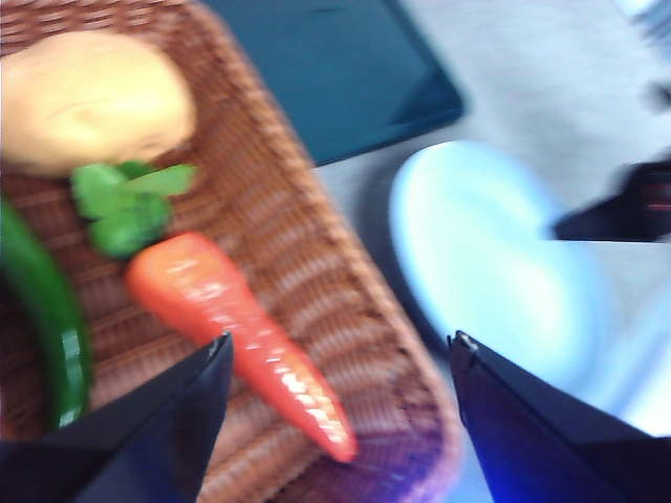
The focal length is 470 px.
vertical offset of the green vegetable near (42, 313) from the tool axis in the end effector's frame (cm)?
2.1 cm down

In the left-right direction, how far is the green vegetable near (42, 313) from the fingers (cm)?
12.3 cm to the left

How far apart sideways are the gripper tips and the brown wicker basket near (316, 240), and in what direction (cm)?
1.4 cm to the left

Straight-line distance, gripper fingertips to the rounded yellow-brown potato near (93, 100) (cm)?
16.0 cm

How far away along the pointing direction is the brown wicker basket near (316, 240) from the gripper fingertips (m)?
0.117 m

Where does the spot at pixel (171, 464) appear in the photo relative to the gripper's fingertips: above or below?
below

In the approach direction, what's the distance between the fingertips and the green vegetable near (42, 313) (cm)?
6.0 cm

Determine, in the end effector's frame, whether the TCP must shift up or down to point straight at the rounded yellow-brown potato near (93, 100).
up

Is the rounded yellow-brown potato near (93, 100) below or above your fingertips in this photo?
above

